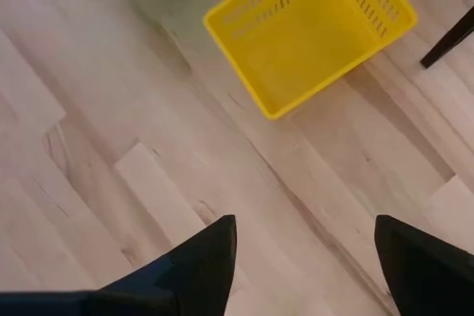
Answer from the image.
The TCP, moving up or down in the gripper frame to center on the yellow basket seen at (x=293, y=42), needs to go 7 cm up.
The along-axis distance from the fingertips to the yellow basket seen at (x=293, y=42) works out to 25 cm.
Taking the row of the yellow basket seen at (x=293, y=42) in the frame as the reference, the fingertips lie below it.
